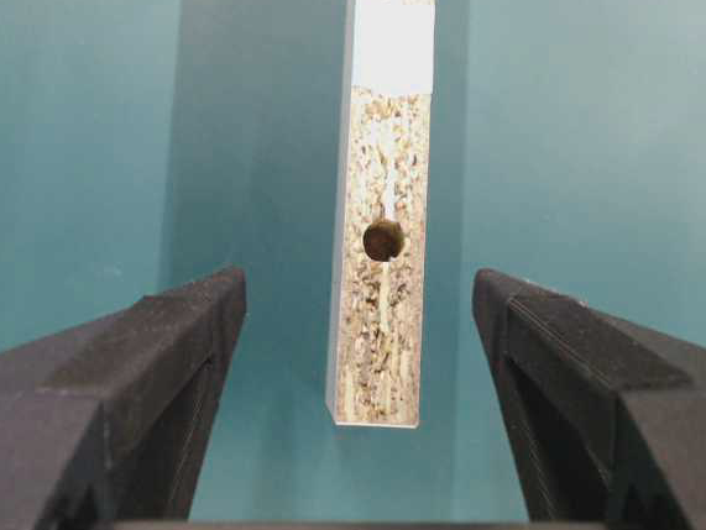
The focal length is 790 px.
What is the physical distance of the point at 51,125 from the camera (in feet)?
0.615

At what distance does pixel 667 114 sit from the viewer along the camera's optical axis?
0.656 ft

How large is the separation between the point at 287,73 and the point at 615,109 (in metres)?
0.083

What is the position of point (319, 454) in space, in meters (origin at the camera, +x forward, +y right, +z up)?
(0.184, -0.008, -0.044)

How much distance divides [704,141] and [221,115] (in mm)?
121

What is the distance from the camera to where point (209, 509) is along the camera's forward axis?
18.1 centimetres

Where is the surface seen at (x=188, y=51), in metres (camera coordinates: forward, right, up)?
(0.192, -0.040, 0.053)

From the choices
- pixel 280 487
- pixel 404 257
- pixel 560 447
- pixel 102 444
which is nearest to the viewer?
pixel 102 444

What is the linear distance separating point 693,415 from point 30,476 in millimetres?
62

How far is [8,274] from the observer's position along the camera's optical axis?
18.3 cm

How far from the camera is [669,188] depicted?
0.198 meters

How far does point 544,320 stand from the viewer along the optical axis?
11.4 cm

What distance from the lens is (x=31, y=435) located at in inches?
2.87

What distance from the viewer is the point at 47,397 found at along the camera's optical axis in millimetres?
79

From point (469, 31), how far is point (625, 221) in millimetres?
62

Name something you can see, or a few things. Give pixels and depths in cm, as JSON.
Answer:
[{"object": "board", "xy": [382, 337], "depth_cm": 14.0}]

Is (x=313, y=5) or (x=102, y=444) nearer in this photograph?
(x=102, y=444)

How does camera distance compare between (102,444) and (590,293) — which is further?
(590,293)
